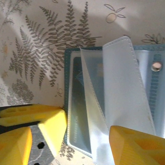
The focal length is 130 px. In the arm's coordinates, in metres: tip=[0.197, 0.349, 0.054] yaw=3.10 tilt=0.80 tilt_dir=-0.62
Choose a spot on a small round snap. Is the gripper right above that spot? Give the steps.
Small round snap: pixel (156, 65)
Spot straight below the gripper: (89, 124)
Error right in the image ≈ 0.047 m
Error up in the image ≈ 0.045 m
Image right, in the arm's axes = (cos(yaw), sin(yaw)) = (cos(3.10), sin(3.10)) = (-0.999, 0.042)
Image up, in the arm's axes = (-sin(yaw), cos(yaw)) = (-0.042, -0.999)
Move = error right * image right + error up * image up = 0.047 * (-0.999, 0.042) + 0.045 * (-0.042, -0.999) = (-0.049, -0.043) m
Goal = tip + move = (0.197, 0.349) + (-0.049, -0.043) = (0.148, 0.306) m
Length of the move = sqrt((-0.049)^2 + (-0.043)^2) = 0.065 m
Lined up (within 0.02 m)? 0.065 >= 0.02, so no
